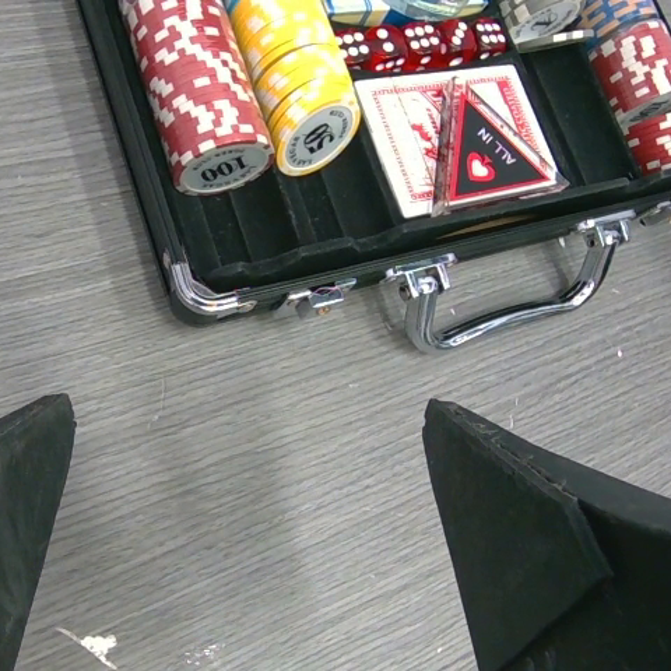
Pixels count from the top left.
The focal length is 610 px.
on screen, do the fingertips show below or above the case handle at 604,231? Below
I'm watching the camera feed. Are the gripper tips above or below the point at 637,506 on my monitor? Above
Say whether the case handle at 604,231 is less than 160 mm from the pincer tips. No
